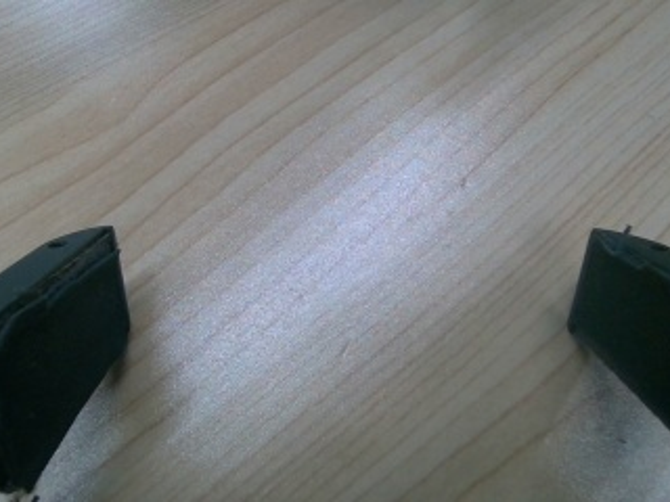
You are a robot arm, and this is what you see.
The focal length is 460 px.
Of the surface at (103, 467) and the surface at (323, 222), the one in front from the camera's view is the surface at (103, 467).
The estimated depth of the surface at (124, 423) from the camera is 8.8 cm.
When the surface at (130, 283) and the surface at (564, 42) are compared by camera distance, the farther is the surface at (564, 42).
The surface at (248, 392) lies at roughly 9.2 cm from the camera.
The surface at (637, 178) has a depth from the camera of 11.6 cm.
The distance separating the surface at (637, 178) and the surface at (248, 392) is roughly 10.7 cm.
